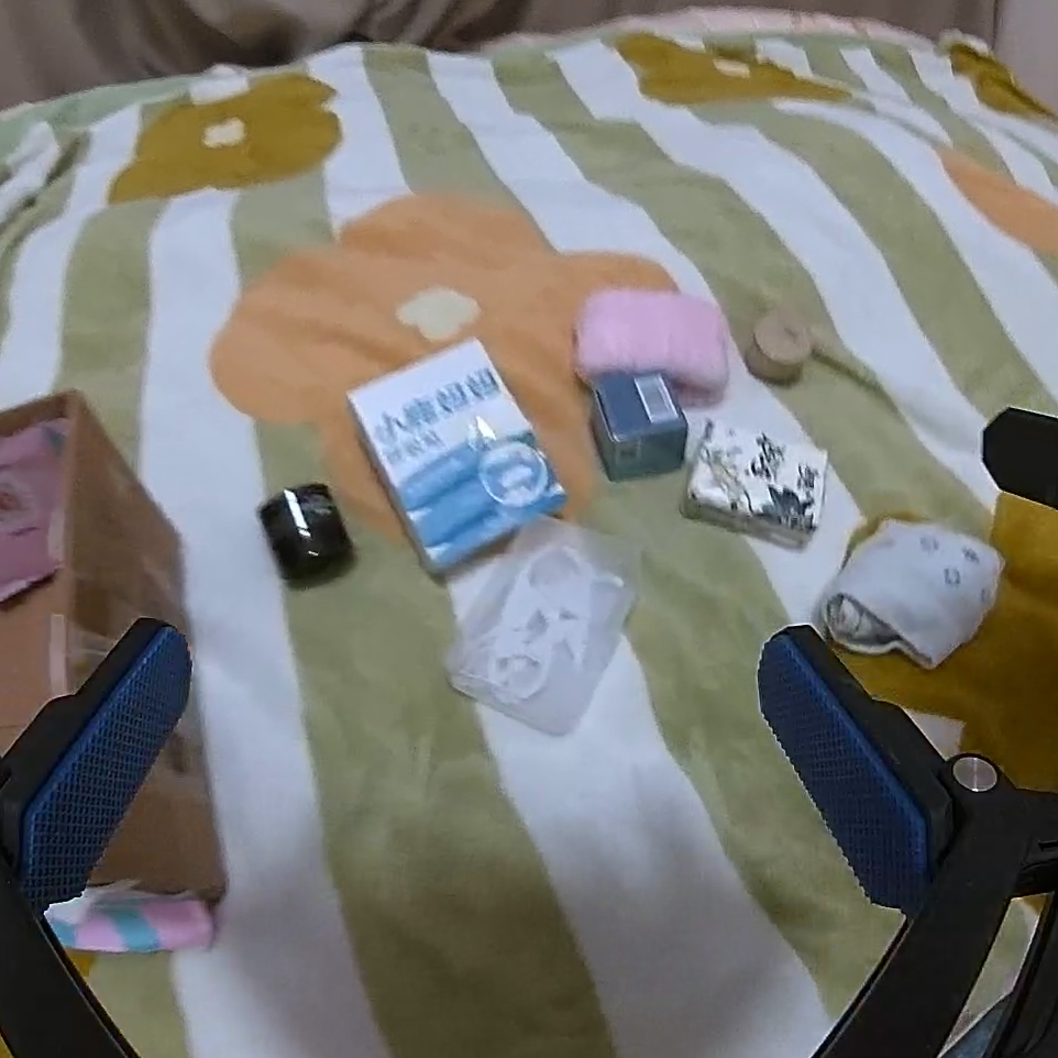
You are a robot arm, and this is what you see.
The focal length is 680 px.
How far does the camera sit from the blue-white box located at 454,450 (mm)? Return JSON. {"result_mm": 288}
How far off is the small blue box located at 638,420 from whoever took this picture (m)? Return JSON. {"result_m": 0.299}
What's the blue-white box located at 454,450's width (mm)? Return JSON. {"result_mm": 67}
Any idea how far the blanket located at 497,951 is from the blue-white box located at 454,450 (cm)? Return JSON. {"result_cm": 19.9}
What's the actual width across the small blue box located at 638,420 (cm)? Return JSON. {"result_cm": 4.3}
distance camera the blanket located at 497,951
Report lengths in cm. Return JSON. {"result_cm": 17.2}
